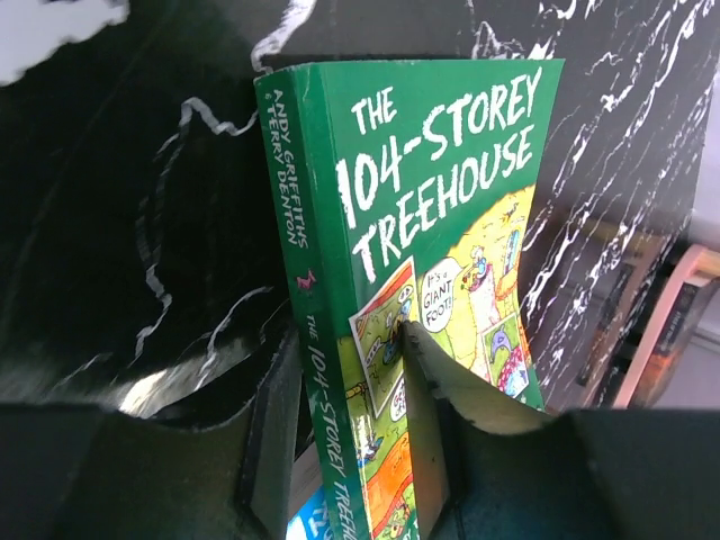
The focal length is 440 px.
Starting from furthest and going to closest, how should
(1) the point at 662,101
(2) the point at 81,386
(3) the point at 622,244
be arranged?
(3) the point at 622,244 > (1) the point at 662,101 > (2) the point at 81,386

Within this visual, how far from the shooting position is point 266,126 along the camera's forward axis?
0.112 m

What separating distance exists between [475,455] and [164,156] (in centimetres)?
9.7

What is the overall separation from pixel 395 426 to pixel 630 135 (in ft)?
0.996

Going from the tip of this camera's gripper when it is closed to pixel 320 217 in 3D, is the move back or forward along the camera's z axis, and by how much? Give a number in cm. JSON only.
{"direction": "back", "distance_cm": 3.6}

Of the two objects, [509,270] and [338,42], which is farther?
[509,270]

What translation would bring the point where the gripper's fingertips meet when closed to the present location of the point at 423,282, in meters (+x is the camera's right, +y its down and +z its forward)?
(0.023, -0.016, 0.001)

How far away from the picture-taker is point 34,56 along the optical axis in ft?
0.278

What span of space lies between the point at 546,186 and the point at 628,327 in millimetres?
439

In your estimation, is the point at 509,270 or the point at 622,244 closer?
the point at 509,270

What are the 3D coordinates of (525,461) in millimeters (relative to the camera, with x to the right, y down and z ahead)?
(18, 20, 47)

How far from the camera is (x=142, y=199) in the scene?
0.108 m

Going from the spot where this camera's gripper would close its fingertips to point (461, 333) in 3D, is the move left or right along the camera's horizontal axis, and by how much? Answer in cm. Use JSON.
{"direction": "right", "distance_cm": 4.3}

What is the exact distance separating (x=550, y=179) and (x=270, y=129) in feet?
0.666

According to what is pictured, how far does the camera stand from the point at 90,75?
9.2cm

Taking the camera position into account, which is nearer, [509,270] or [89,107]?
[89,107]

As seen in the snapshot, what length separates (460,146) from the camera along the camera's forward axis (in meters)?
0.147

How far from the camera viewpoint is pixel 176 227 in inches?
4.57

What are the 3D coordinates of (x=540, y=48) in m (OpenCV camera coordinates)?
(0.084, -0.106, 0.204)

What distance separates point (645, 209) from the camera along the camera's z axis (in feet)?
1.419

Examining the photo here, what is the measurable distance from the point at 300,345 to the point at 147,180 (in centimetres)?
6.3

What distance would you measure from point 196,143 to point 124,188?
0.021m

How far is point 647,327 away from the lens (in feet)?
1.998

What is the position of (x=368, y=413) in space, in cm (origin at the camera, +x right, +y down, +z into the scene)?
(0.2, 4.5, 14.2)

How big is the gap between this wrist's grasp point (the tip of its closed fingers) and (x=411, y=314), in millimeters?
19

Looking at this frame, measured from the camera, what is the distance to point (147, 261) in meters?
0.114

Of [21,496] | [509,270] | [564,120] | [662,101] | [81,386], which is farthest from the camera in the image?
[662,101]
